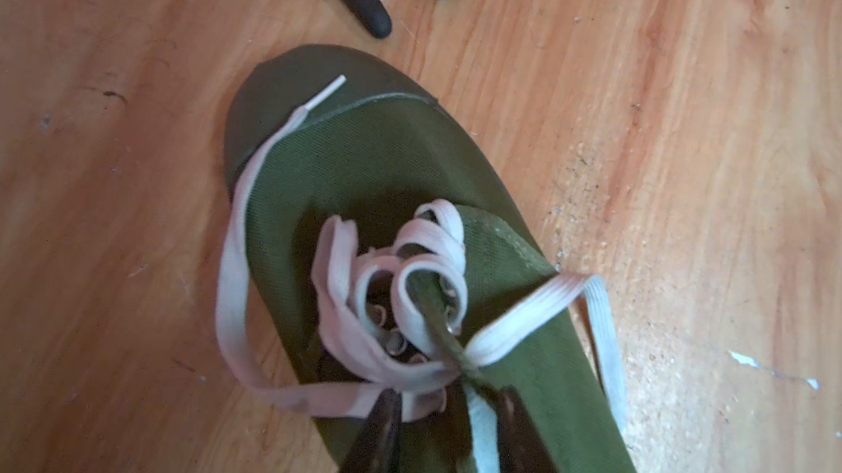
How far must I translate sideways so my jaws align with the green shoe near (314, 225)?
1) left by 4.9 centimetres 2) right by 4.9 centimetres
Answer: 1
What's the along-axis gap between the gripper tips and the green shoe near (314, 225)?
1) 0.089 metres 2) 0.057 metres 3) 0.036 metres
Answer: 2
